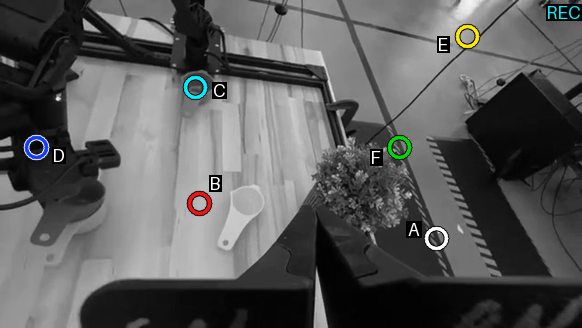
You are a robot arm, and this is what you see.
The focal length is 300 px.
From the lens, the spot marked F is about 2.18 metres away.
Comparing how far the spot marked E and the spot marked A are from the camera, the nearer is the spot marked A.
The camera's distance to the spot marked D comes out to 0.35 metres.
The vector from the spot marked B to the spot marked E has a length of 4.34 metres.
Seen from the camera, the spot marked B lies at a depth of 0.59 metres.
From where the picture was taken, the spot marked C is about 0.73 metres away.
